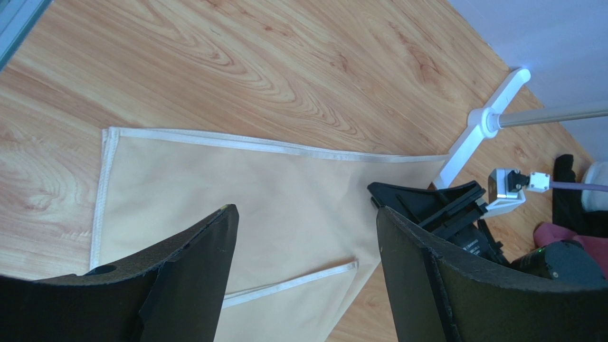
In camera coordinates, the point at column 204, row 251 has a depth of 10 centimetres.
The camera is separated from the point at column 552, row 78 by 62 centimetres.
Compared with the point at column 463, row 309, the point at column 208, row 83 is farther from the lens by 27 centimetres.
The depth at the point at column 120, row 197 is 29 centimetres.
